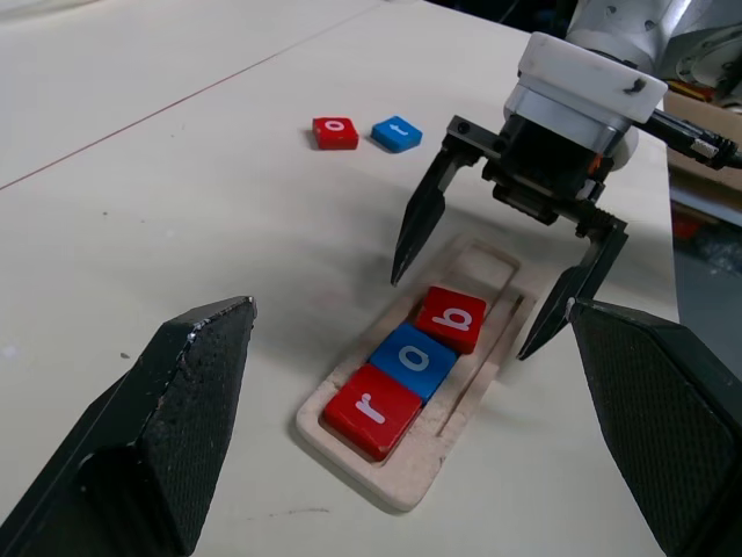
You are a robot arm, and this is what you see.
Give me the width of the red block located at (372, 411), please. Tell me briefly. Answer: Something like 0.033 m.
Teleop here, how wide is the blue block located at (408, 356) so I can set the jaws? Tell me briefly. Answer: Somewhere near 0.034 m.
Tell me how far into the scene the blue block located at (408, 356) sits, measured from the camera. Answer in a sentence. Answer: The blue block located at (408, 356) sits about 0.225 m away.
